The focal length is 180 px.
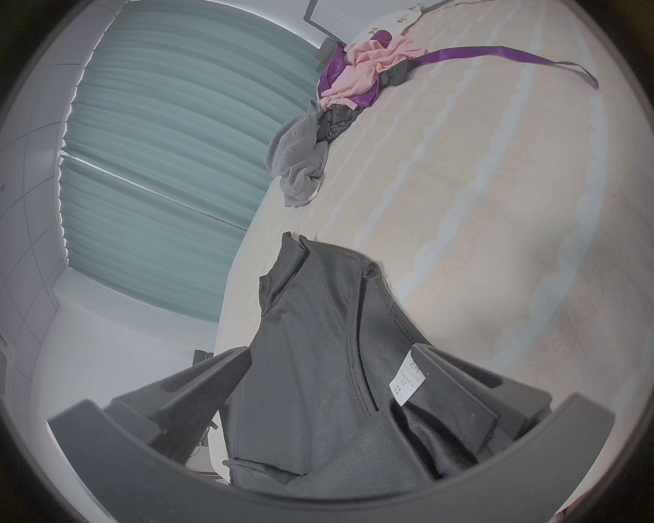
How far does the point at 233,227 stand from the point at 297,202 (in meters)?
1.546

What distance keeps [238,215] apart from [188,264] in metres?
0.877

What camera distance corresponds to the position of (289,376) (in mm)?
193

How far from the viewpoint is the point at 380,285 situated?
5.42 inches

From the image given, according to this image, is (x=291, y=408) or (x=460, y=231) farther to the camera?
(x=291, y=408)

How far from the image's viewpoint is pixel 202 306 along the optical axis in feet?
6.839

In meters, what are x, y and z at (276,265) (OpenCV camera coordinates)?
(-0.095, 0.007, 0.328)

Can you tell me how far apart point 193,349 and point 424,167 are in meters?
2.797

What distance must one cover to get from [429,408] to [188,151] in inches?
74.45

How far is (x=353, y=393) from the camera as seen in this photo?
0.392 ft

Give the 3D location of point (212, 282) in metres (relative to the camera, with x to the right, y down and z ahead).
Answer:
(-1.394, 0.259, 1.919)

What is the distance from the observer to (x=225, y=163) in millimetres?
1265

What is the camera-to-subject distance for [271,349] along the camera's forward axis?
0.250 m

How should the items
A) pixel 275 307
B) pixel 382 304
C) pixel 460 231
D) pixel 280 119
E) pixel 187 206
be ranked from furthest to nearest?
pixel 187 206, pixel 280 119, pixel 275 307, pixel 382 304, pixel 460 231

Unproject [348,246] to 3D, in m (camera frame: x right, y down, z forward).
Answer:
(0.025, -0.017, 0.196)

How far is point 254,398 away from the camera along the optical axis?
0.812ft

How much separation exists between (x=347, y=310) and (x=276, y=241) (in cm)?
33.2

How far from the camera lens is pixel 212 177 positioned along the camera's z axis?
4.256 feet

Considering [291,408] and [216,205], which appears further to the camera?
[216,205]

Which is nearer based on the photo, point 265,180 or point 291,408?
point 291,408

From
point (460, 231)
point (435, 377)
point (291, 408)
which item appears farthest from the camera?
point (291, 408)

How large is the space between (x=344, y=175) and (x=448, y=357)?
10.72 inches

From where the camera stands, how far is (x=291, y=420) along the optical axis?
16.1 cm
